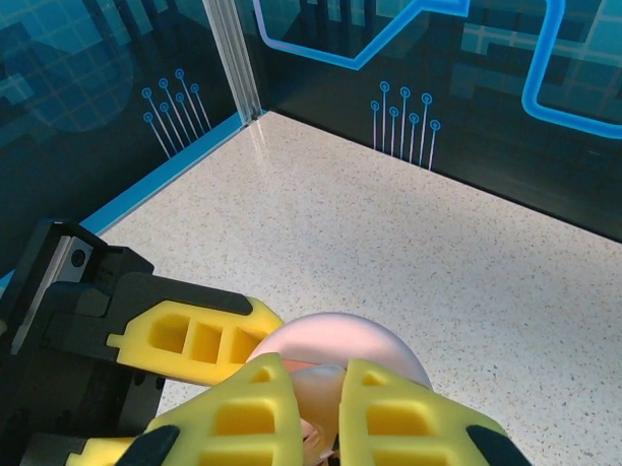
- How far away does the surface at x=200, y=148 sit from the point where this was shot, in centimeters? Digits only.
= 80.9
- How far away does the surface at x=188, y=293 sit from the point where this was shot, in centimeters? Digits only.
= 11.7
- How far away does the surface at x=24, y=4 sit from the point where this was shot, in centimeters? Digits only.
= 53.0
